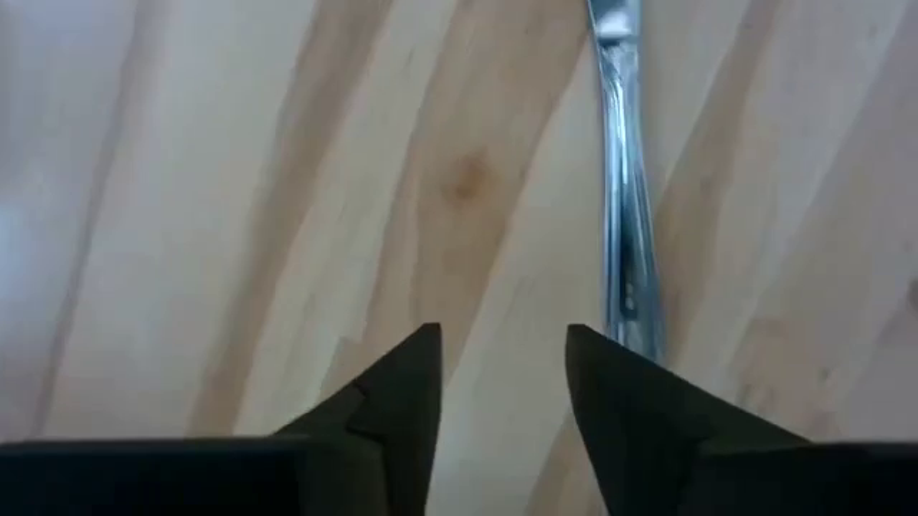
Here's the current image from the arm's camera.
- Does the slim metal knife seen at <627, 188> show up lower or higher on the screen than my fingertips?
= Higher
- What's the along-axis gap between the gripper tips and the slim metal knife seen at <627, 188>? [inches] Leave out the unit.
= 2.3
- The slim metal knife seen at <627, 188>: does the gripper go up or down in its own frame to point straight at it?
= up
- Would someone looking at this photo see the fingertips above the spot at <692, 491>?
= Yes
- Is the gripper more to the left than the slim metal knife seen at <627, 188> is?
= Yes
